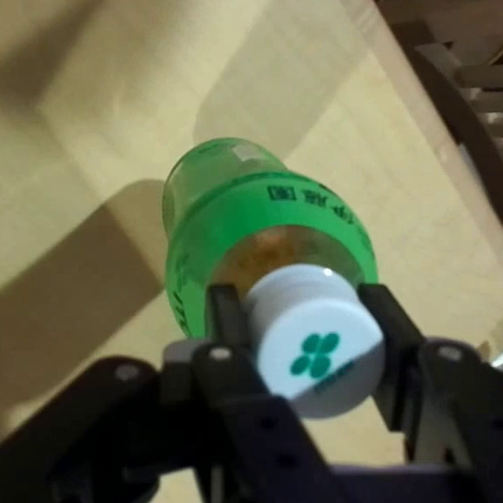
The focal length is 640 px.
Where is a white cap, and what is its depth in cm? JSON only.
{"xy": [316, 329], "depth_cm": 14.6}
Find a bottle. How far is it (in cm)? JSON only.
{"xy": [265, 233], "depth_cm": 17.9}
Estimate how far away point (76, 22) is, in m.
0.35
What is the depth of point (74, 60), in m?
0.35
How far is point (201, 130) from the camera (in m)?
0.40
